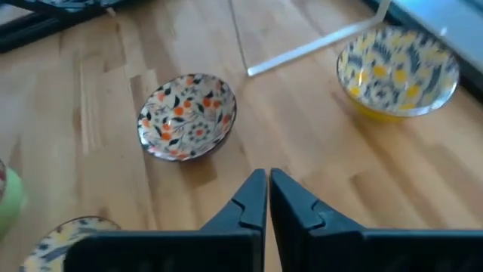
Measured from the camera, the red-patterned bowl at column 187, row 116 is 33 centimetres away.
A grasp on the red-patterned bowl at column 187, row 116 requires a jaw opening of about 12 centimetres.
